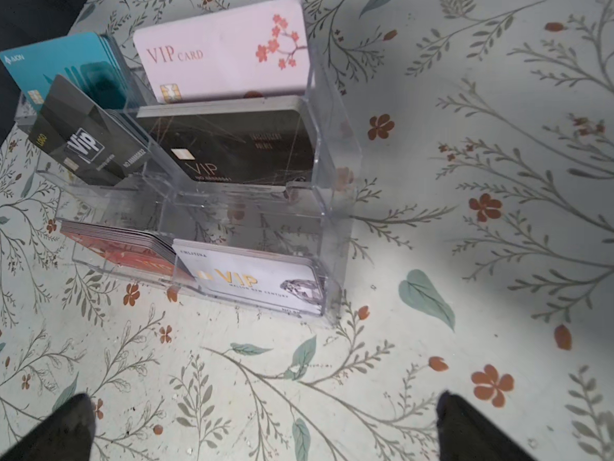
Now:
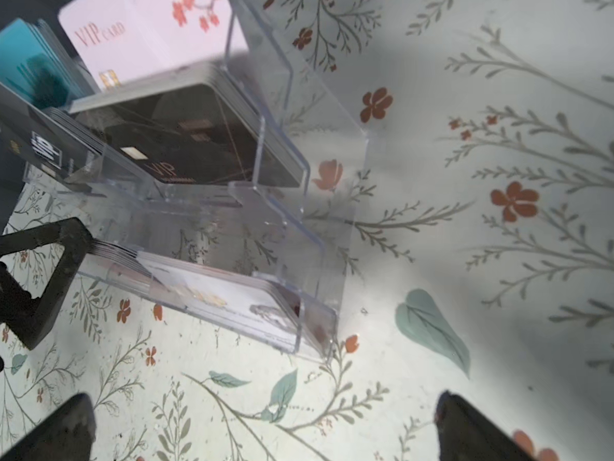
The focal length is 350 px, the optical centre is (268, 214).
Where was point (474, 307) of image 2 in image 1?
[458, 282]
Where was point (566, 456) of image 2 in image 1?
[518, 377]
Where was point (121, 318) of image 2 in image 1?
[129, 301]
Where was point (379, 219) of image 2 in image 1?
[384, 216]
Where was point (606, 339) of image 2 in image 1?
[543, 300]
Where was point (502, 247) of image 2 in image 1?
[477, 239]
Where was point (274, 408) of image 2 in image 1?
[295, 368]
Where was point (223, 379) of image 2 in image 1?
[245, 349]
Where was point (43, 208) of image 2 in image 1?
[18, 193]
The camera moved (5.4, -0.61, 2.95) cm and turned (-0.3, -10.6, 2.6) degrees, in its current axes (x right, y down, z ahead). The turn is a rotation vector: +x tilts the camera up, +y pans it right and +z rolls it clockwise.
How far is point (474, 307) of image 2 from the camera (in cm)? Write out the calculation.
In image 1: (458, 282)
Lens distortion: small
Corrected for the turn = (458, 282) rotated by (0.3, 10.6, -2.6) degrees = (556, 278)
Parallax in x = 556 - 474 = 82 px
Pixels from centre = 556 - 268 = 288 px
Depth = (focal length * move right - pixels from centre * move ahead) / parallax = (350 * 5.4 - 288 * 2.95) / 82 = (1890 - 849.6) / 82 = 1040.4 / 82 = 12.7 cm
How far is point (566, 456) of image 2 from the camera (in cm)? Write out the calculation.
In image 1: (518, 377)
Lens distortion: small, but non-square pixels can throw off triangulation
Depth by eye ~ 10.7 cm
